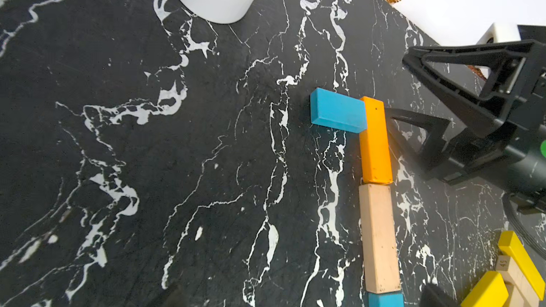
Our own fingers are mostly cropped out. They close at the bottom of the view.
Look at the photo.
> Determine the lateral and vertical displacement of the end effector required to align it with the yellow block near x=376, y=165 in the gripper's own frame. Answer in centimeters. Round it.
right by 7 cm / down by 3 cm
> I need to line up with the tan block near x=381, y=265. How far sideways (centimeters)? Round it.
right by 7 cm
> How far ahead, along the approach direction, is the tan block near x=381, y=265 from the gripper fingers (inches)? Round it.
~4 in
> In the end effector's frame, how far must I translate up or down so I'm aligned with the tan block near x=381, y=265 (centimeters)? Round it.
down by 9 cm
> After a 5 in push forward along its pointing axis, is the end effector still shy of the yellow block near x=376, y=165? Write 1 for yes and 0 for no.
1
